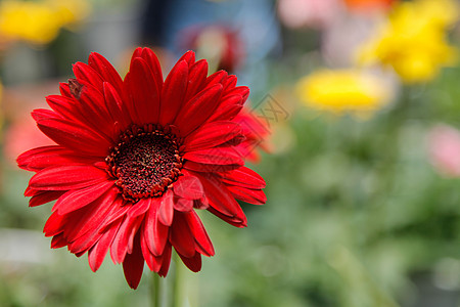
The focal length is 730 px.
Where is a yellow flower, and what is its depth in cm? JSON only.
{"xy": [343, 91], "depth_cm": 67.5}
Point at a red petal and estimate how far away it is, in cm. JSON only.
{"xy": [50, 158], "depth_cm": 27.3}
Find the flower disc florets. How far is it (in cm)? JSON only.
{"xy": [145, 162], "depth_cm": 30.6}
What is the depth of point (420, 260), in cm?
62.9
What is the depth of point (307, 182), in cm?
72.1
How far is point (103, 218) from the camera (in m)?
0.272
